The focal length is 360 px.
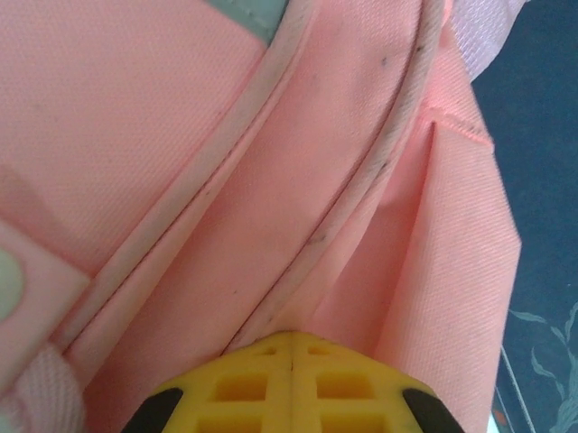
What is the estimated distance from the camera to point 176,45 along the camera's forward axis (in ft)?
0.240

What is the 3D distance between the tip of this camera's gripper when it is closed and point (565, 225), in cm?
12.2

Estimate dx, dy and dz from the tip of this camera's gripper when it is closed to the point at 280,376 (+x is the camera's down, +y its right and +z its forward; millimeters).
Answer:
(-4, -3, -25)

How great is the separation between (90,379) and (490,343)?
9.3cm

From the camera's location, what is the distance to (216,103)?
7.5 cm

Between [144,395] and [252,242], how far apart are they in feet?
0.135

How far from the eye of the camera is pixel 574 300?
0.139 m

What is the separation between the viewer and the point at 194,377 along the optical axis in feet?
0.224

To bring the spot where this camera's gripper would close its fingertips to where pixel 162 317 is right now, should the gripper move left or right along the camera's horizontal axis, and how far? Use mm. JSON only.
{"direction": "left", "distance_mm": 29}

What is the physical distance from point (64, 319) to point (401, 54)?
9.5 cm

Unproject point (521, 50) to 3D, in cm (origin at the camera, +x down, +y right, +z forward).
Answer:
(-6.5, 9.1, 13.7)

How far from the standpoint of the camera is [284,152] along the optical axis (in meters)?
0.083

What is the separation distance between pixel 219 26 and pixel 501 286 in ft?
0.303

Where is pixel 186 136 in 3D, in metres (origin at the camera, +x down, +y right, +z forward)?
(-0.017, -0.021, 0.073)

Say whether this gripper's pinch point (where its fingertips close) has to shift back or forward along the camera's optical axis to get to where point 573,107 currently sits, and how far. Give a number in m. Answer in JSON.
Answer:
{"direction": "forward", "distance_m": 0.046}

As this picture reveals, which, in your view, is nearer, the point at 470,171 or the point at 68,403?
the point at 68,403

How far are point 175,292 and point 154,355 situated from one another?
0.047 ft

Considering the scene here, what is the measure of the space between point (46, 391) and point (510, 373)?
0.504 feet

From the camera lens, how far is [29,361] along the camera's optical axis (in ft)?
0.211

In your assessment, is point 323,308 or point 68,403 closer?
point 68,403

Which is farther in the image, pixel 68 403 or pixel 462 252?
pixel 462 252

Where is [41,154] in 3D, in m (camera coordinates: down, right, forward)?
(-0.012, -0.047, 0.068)

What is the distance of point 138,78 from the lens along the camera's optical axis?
7.2 centimetres

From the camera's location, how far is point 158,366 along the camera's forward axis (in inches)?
3.07

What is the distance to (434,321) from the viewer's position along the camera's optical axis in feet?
0.279
